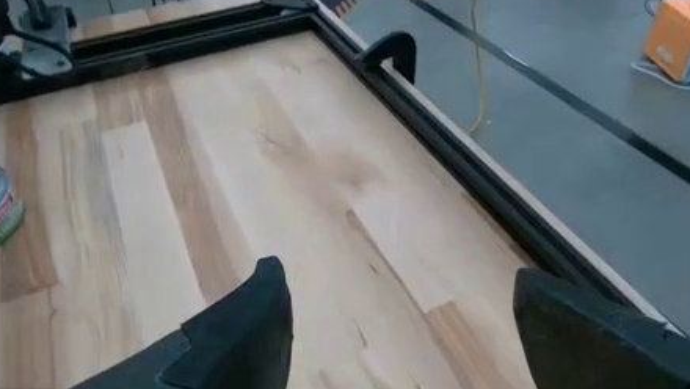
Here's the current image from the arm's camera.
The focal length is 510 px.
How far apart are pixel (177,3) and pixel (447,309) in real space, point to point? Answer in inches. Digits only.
23.1
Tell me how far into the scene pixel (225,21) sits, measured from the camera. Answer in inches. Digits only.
26.0
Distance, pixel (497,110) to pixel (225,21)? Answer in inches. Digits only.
60.2
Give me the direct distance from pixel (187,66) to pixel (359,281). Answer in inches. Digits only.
14.7
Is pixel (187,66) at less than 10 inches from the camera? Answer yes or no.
no
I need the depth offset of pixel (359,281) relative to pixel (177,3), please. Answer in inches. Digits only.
-13.8
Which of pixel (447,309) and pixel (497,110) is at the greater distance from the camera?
pixel (497,110)
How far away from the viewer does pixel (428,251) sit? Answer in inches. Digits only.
15.0
